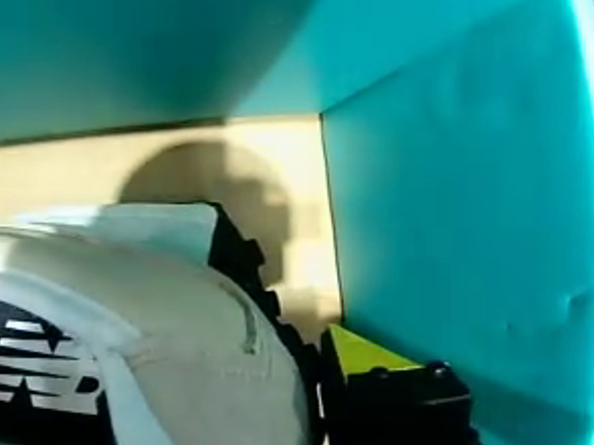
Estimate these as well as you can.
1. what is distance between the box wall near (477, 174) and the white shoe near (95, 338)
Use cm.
8.7 cm or so.
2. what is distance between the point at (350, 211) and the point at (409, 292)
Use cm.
4.6 cm or so.
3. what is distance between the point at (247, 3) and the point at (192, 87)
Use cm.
5.4 cm or so.
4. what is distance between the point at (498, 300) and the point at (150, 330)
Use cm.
7.6 cm or so.
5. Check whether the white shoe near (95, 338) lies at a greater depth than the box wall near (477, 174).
No
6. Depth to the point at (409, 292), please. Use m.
It's about 0.134 m away.
